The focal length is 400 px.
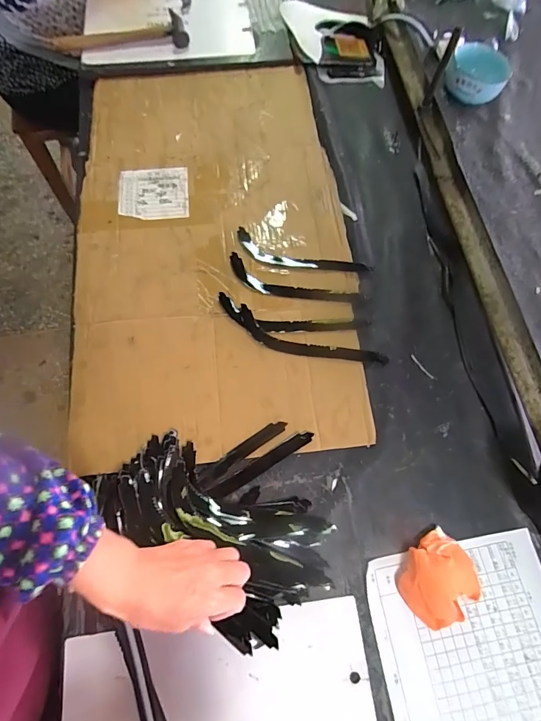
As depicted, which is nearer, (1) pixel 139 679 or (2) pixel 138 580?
(2) pixel 138 580

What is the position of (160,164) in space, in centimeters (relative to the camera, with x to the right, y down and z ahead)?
(-18.8, -33.6, 67.8)

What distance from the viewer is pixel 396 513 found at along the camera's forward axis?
18.94 inches

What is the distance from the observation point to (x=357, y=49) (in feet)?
2.518

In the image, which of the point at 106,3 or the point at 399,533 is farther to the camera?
the point at 106,3

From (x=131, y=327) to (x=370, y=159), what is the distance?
1.616 feet

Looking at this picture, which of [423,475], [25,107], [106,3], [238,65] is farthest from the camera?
[25,107]

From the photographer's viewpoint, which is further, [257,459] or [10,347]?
[10,347]

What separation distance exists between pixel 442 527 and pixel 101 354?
489mm

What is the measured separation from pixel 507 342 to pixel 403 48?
0.607 meters

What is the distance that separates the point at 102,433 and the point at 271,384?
22.4 cm

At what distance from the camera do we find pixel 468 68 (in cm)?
72.8

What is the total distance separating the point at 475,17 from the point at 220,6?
541 mm

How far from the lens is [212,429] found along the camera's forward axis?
51.2 centimetres

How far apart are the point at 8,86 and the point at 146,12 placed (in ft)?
1.457

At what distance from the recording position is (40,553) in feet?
0.917

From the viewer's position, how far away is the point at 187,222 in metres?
0.635

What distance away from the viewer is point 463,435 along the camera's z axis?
512 millimetres

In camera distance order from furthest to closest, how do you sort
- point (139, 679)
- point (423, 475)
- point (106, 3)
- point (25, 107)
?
1. point (25, 107)
2. point (106, 3)
3. point (423, 475)
4. point (139, 679)

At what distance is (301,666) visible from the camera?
42.5 centimetres

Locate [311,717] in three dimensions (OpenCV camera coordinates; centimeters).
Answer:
(4.2, 36.9, 40.9)

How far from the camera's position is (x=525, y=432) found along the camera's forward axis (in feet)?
1.615

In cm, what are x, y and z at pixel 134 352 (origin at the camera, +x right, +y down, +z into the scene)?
(-18.7, -1.1, 54.5)
